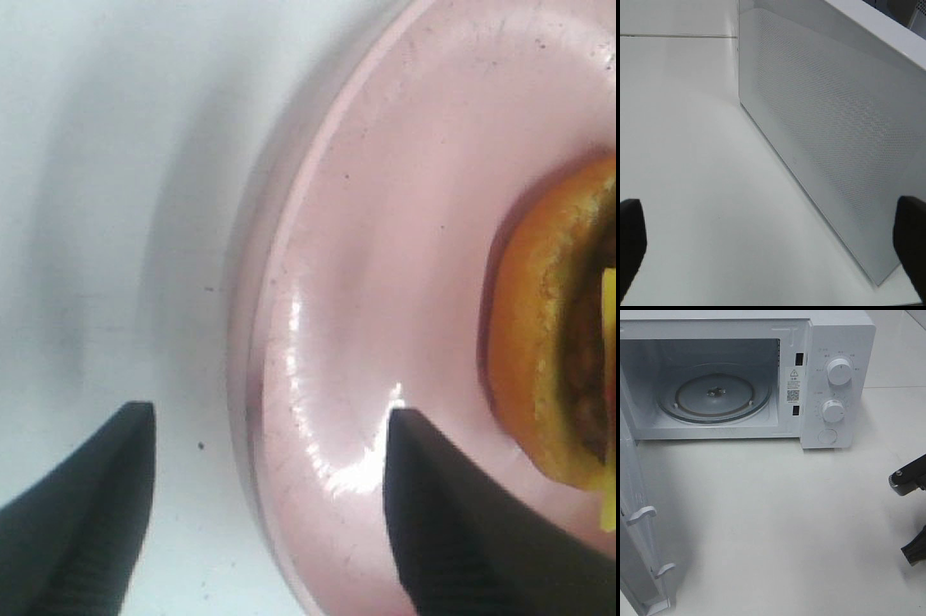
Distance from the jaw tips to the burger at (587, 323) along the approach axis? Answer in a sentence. The axial distance from the jaws to the burger at (587, 323) is 5.0 cm.
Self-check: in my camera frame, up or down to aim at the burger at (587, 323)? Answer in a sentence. As shown by the wrist cam, the gripper reaches the burger at (587, 323) in aim by moving up.
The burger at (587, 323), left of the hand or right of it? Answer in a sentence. The side of the gripper that the burger at (587, 323) is on is the right.
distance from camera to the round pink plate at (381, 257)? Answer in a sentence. The z-distance from the camera to the round pink plate at (381, 257) is 16.1 cm.
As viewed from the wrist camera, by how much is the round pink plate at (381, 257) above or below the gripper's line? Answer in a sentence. On the wrist cam picture, the round pink plate at (381, 257) is away from where the fingers aim, vertically, by 2.7 cm up.
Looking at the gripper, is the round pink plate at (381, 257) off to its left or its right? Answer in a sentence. The round pink plate at (381, 257) lies to the gripper's right.
